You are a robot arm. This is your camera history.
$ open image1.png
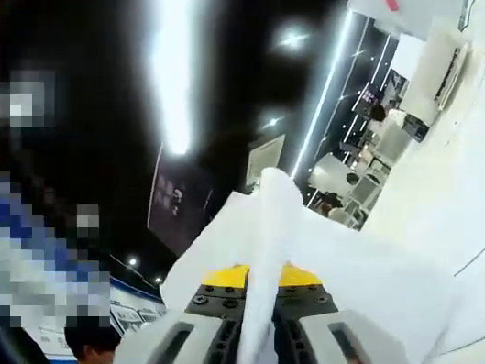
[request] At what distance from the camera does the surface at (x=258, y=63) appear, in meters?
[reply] 2.38
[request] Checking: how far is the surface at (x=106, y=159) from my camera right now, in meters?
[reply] 1.88
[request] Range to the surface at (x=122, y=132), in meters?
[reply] 1.84
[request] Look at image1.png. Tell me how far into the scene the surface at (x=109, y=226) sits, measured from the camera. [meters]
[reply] 2.41
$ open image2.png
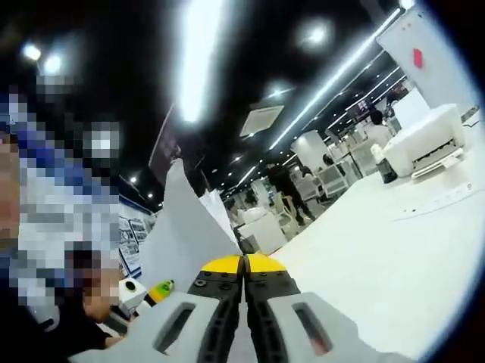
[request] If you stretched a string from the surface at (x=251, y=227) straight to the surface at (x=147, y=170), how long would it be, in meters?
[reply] 2.86
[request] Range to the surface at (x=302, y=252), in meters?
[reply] 0.47
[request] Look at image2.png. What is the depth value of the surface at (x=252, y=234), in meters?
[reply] 1.94
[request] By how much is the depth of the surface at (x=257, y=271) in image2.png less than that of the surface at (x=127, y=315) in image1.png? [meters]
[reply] 1.85
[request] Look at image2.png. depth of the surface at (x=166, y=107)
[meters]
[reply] 2.09
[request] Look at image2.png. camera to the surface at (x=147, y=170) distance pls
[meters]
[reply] 3.29
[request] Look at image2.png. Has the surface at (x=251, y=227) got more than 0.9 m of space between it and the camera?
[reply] yep
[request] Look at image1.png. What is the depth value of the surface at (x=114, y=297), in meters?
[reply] 2.00
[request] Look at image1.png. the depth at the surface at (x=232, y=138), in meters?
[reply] 3.12
